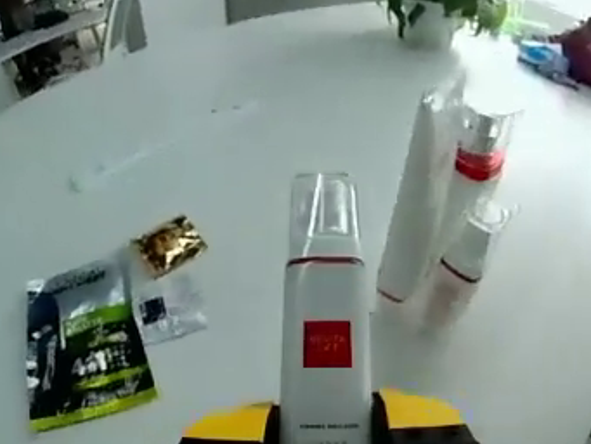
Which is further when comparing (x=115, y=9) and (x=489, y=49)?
(x=115, y=9)

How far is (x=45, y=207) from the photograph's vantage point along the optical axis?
1.299ft

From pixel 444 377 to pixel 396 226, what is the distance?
124mm

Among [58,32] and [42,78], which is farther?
[42,78]

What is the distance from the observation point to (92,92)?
0.683 meters

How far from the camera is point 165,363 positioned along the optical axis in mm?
251

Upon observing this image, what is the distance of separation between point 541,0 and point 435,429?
2.431 meters

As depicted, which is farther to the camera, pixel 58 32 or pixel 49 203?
pixel 58 32

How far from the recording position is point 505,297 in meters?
0.283

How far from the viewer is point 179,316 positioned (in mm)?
283

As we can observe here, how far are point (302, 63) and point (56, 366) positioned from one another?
687 mm

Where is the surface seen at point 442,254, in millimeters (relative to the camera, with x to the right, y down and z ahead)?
(94, 20, 220)

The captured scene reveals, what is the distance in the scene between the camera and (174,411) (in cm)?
22.3

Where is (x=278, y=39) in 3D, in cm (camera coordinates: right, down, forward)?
(-4.7, -47.9, 87.8)

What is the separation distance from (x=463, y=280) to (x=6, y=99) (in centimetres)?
238.3

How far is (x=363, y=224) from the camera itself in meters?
0.356

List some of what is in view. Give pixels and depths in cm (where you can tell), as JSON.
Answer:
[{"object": "round white table", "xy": [260, 125], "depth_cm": 50.9}, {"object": "red collar", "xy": [479, 160], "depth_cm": 20.8}, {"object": "clear cap", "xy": [326, 219]}, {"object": "tall white tube", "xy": [416, 205], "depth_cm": 19.0}, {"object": "small white bottle", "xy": [468, 262], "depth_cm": 19.6}]

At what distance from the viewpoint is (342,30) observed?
951 millimetres
